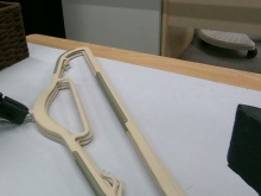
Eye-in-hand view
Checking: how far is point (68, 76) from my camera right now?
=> 48.0 centimetres
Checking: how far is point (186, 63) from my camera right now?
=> 54.9 centimetres
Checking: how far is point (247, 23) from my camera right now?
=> 138.3 centimetres
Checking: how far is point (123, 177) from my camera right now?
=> 28.4 centimetres
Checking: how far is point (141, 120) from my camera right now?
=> 36.7 centimetres
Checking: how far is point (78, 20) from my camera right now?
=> 174.2 centimetres
